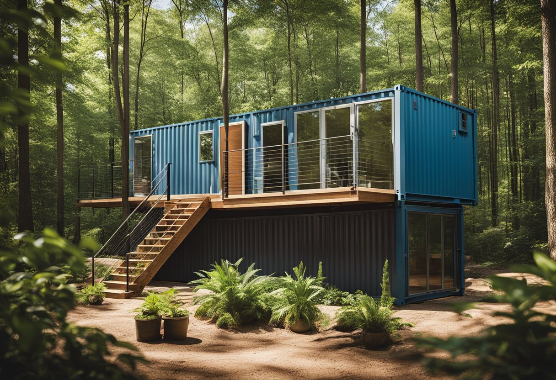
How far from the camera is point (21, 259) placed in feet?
5.51

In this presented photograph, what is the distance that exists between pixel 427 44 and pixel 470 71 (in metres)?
6.66

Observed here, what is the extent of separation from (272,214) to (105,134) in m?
15.3

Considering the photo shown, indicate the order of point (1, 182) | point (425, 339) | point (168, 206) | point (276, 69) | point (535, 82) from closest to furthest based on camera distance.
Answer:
point (425, 339), point (168, 206), point (1, 182), point (535, 82), point (276, 69)

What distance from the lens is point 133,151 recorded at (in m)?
17.2

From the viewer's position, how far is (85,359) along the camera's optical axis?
5.66ft

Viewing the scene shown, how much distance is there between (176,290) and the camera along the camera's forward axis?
9.18 m

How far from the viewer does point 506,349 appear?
5.33 ft

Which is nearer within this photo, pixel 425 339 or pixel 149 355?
pixel 425 339

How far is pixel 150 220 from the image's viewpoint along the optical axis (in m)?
16.3

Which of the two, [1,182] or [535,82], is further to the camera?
[535,82]

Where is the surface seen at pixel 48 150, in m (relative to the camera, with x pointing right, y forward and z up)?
(-11.55, 24.36, 1.97)

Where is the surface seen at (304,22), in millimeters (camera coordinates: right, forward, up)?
(1461, 26875, 9339)

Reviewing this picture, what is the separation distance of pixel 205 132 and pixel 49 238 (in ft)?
44.8

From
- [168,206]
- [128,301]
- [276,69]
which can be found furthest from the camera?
[276,69]

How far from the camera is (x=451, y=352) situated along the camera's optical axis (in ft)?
4.89

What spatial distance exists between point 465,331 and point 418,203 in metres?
4.69

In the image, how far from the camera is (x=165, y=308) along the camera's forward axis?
765 cm

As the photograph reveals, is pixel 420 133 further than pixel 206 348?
Yes

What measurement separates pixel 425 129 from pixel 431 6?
19.8 metres

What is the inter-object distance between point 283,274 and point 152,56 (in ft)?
70.6

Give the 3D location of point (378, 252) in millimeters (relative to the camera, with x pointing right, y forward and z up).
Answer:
(2336, 11203, -1446)

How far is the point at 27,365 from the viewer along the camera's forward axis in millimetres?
1619
